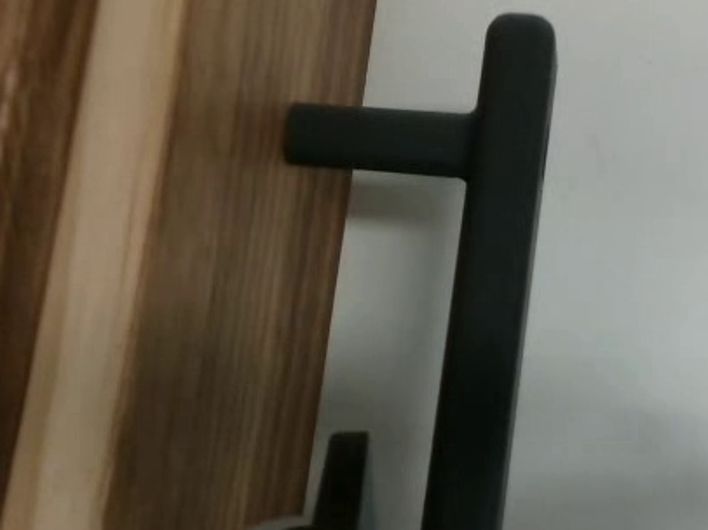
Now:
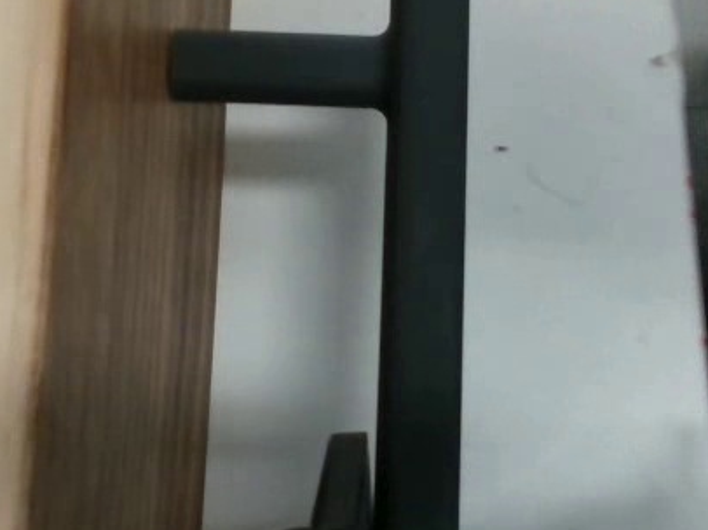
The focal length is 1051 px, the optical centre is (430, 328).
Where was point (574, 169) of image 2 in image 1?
out of view
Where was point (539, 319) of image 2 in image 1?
out of view
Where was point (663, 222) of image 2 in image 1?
out of view
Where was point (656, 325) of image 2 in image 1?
out of view
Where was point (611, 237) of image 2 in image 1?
out of view
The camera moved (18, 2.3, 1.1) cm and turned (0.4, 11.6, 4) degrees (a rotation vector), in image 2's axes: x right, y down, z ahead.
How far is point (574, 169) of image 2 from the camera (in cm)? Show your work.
Match in image 1: out of view, so can't triangulate
Depth ≈ 25.4 cm
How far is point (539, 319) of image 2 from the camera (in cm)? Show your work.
Match in image 1: out of view, so can't triangulate
Depth ≈ 24.8 cm
